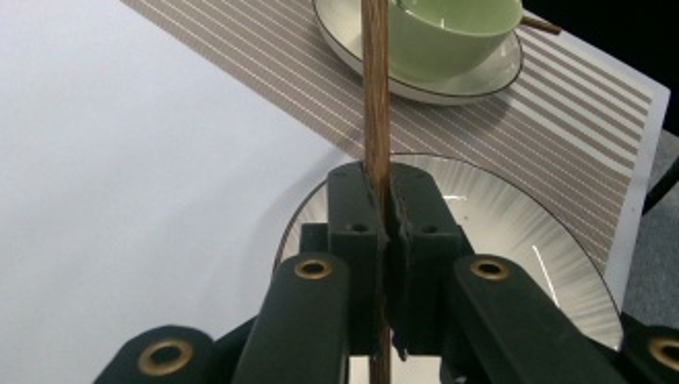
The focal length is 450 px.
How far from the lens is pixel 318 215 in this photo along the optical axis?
9.23 inches

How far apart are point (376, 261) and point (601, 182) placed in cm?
33.4

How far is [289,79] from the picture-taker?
33.8cm

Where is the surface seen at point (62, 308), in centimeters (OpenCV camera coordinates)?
(-13.0, 5.5, 20.9)

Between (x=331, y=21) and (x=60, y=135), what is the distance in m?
0.212

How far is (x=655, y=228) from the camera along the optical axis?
1.415m

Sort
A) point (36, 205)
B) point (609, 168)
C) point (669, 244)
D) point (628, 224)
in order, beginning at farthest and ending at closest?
point (669, 244)
point (609, 168)
point (628, 224)
point (36, 205)

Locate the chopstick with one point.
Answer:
[374,116]

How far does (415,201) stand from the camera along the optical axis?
0.099 m

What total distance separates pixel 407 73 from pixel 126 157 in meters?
0.203

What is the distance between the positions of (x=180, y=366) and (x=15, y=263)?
0.679ft

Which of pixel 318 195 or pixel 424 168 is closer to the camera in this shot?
pixel 318 195

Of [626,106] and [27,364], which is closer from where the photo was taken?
[27,364]

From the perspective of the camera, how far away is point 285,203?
10.73 inches

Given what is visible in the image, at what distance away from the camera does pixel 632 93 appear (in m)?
0.441

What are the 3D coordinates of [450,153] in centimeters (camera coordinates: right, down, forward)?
(8.2, -2.8, 33.0)

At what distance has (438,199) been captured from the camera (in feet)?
0.326

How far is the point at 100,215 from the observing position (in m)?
0.241
